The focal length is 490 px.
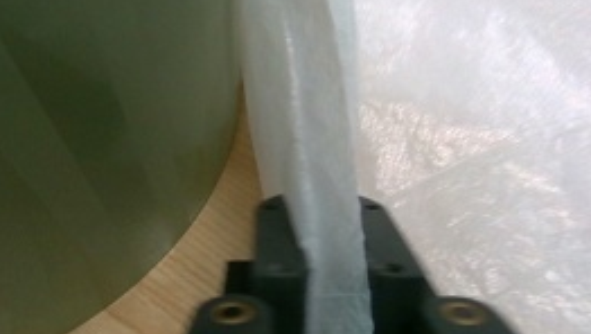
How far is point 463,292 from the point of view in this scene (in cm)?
9.9

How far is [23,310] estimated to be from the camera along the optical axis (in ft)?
0.307

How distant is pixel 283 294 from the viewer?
0.239ft

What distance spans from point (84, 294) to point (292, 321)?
0.054 metres

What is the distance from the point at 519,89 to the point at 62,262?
0.426 feet

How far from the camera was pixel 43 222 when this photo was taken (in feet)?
0.272

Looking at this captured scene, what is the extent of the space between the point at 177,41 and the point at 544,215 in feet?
0.317

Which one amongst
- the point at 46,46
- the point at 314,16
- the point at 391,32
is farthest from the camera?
the point at 391,32

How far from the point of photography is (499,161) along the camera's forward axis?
0.424ft

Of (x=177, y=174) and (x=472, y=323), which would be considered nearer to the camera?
(x=472, y=323)

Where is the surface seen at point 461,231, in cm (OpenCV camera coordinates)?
(3.6, 1.4, 10.8)

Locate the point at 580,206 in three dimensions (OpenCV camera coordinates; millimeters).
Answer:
(71, 10, 124)

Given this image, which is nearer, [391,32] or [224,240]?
[224,240]

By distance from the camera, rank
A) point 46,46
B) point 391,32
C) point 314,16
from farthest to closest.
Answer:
point 391,32 > point 314,16 > point 46,46

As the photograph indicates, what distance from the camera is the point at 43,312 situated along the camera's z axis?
9.7 cm

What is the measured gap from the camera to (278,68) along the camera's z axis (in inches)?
4.08

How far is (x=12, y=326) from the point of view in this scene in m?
0.095

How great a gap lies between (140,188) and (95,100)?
2.6 centimetres

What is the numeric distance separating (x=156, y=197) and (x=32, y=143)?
0.035 meters

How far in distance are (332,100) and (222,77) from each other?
0.073ft

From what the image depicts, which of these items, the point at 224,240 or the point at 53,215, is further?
the point at 224,240

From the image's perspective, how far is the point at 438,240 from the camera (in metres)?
0.109

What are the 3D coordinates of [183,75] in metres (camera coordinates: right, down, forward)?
(-0.022, -0.017, 0.095)
